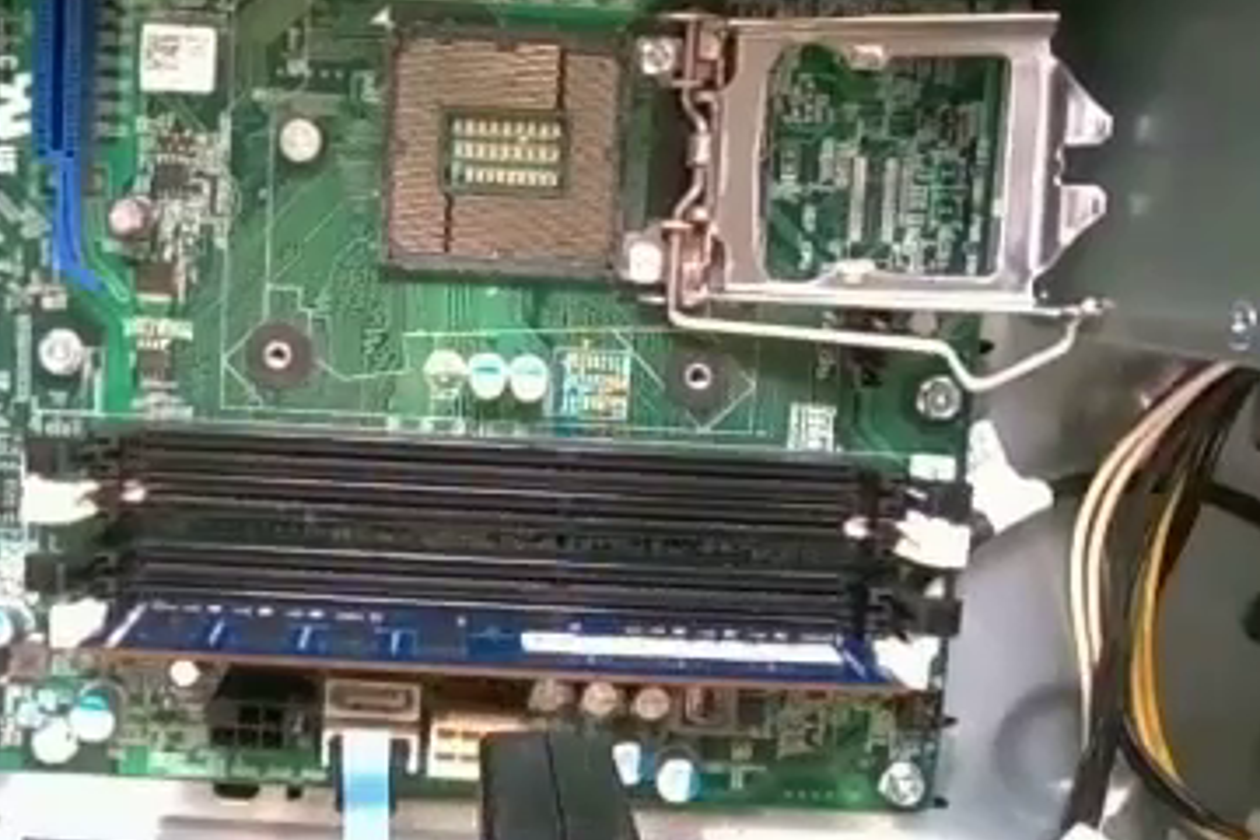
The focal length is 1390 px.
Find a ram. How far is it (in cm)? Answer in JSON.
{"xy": [498, 645], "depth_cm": 23.2}
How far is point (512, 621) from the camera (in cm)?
24.1
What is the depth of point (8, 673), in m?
0.254
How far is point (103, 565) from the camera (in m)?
0.243
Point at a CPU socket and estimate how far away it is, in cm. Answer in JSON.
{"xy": [498, 148], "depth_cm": 24.1}
